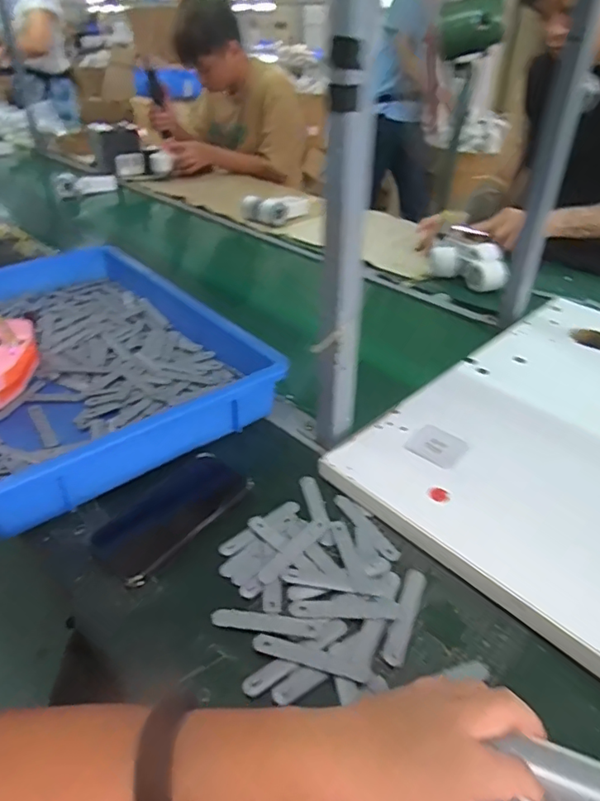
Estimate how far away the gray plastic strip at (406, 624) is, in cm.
46.0
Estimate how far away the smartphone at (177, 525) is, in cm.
55.5
